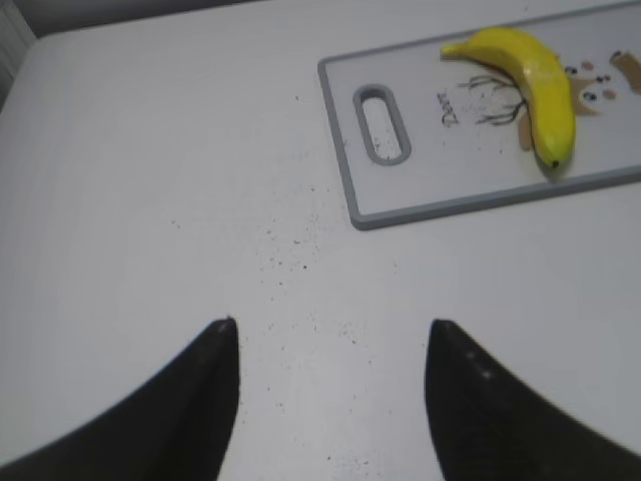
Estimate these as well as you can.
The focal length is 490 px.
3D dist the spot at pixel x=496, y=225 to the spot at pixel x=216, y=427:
342 mm
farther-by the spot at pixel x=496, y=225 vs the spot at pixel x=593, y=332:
58 mm
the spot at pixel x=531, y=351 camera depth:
339 mm
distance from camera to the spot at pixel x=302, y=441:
321 mm
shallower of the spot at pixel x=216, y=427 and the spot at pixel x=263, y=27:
the spot at pixel x=216, y=427
